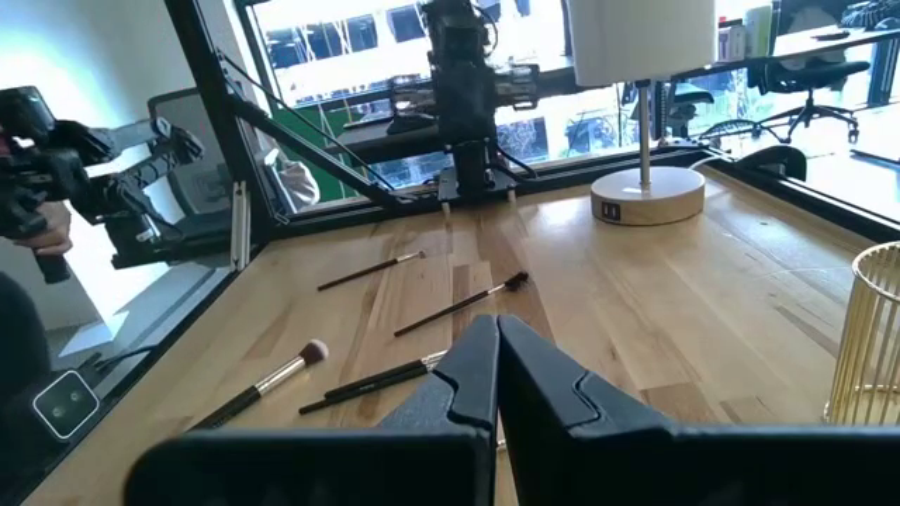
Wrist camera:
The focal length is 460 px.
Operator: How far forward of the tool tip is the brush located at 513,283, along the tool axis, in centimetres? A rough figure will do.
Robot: 34 cm
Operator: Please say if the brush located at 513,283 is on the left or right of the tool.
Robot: right
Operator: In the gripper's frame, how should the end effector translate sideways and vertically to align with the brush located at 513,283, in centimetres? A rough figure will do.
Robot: right 5 cm; down 14 cm
